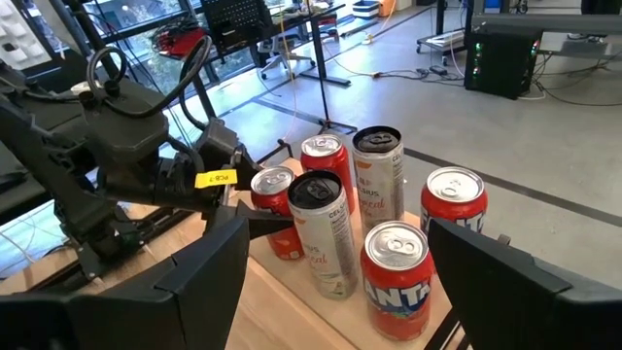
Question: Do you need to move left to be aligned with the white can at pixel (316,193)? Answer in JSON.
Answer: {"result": true}

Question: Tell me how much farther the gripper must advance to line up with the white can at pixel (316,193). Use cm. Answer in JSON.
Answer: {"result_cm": 17.7}

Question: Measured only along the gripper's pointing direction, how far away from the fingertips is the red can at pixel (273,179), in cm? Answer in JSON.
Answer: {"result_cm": 26.4}

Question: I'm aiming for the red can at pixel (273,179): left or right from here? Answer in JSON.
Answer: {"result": "left"}

